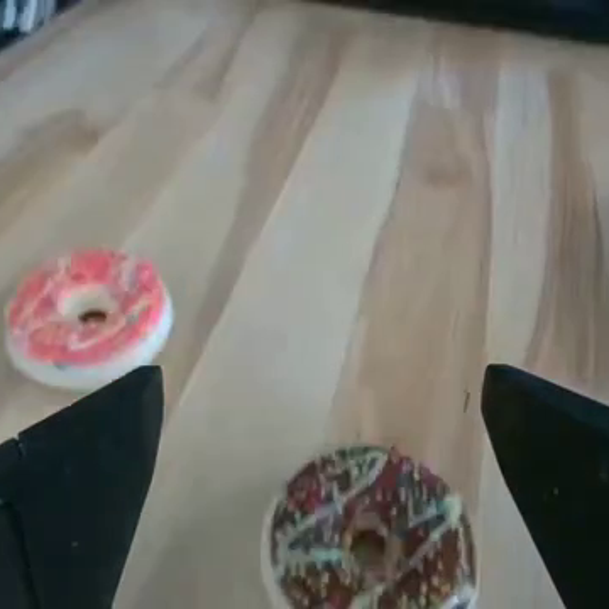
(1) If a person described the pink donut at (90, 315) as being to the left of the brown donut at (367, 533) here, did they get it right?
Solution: Yes
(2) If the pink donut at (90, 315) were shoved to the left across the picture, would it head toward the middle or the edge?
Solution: The edge
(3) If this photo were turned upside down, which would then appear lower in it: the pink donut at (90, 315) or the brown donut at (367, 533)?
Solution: The pink donut
